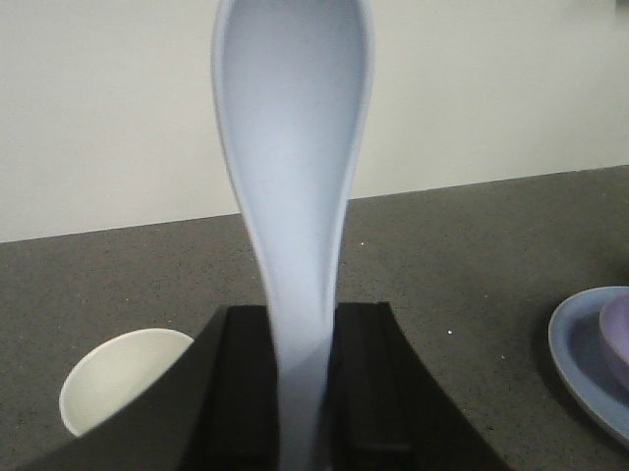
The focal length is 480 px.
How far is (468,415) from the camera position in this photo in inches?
16.75

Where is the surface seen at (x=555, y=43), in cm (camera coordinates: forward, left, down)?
(69.7, -35.9, -24.4)

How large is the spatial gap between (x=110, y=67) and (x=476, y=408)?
1.749 ft

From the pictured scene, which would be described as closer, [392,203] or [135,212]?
[135,212]

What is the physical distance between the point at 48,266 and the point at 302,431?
0.603m

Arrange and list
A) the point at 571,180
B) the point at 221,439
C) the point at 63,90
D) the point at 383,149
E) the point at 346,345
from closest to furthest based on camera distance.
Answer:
the point at 221,439
the point at 346,345
the point at 63,90
the point at 383,149
the point at 571,180

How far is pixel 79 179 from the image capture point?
636 millimetres

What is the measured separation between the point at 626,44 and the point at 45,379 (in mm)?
870

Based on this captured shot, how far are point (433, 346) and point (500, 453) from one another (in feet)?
0.392

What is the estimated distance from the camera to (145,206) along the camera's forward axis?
0.679 meters

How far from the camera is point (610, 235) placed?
66.2cm

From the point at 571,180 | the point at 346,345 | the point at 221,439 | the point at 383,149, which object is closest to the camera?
the point at 221,439

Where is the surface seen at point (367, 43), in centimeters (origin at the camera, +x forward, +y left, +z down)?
(10.5, -1.4, -3.7)

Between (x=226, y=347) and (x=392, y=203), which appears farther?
(x=392, y=203)

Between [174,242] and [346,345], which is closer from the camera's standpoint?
[346,345]

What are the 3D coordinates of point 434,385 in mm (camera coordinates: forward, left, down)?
(83, -22, 29)

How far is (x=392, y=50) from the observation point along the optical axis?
0.648 metres

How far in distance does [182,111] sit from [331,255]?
1.848 ft

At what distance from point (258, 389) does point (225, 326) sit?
0.80 inches

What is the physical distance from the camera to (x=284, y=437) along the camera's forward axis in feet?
0.320

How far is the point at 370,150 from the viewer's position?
717mm

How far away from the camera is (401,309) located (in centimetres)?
54.3

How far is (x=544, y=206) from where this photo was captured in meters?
0.727
